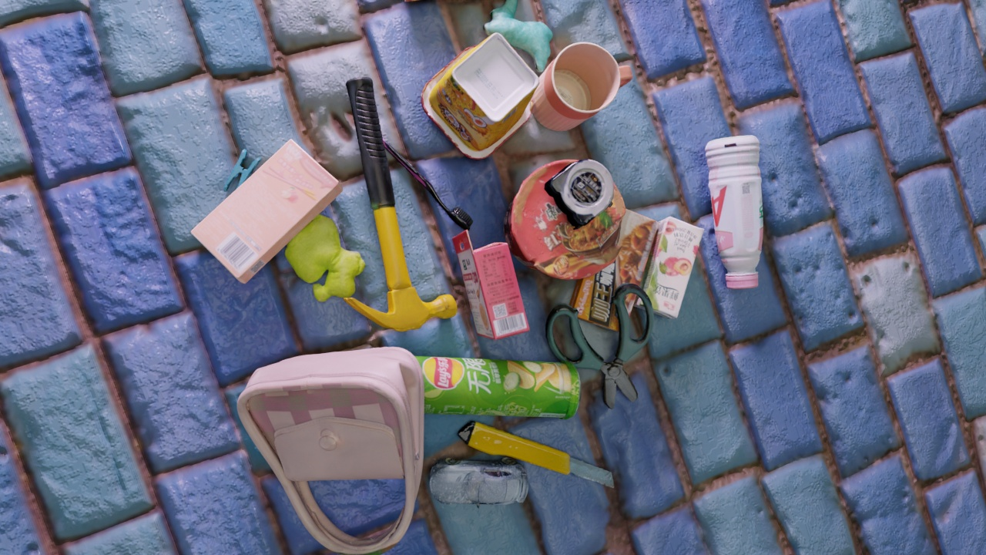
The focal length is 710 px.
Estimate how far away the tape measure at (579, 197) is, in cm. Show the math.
Endpoints: (559, 208), (608, 170)
Real size ≈ 6.9 cm
Size in the image = √((608 - 559)² + (208 - 170)²) = 62 px
Distance from the camera = focal length · real size / size in the image = 710 · 6.9 / 62 = 79.0 cm
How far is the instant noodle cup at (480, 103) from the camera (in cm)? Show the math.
Endpoints: (443, 132), (523, 59)
Real size ≈ 12.7 cm
Size in the image = √((523 - 443)² + (132 - 59)²) = 108 px
Distance from the camera = focal length · real size / size in the image = 710 · 12.7 / 108 = 83.5 cm
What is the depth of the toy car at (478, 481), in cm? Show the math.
Endpoints: (428, 482), (528, 481)
Real size ≈ 12.1 cm
Size in the image = √((528 - 428)² + (482 - 481)²) = 100 px
Distance from the camera = focal length · real size / size in the image = 710 · 12.1 / 100 = 85.9 cm
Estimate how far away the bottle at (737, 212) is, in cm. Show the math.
Endpoints: (731, 136), (740, 288)
Real size ≈ 20.1 cm
Size in the image = √((740 - 731)² + (288 - 136)²) = 152 px
Distance from the camera = focal length · real size / size in the image = 710 · 20.1 / 152 = 93.9 cm
